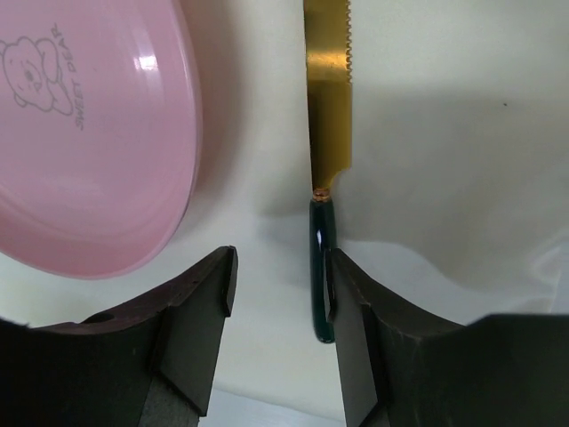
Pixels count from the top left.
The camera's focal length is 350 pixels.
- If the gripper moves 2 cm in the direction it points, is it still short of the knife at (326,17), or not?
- Yes.
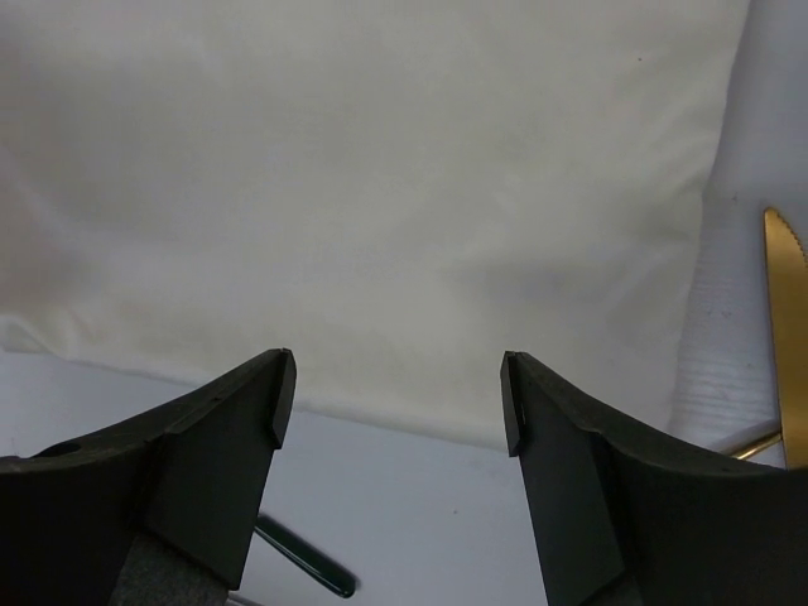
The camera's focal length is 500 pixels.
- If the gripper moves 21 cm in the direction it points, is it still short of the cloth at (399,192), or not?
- No.
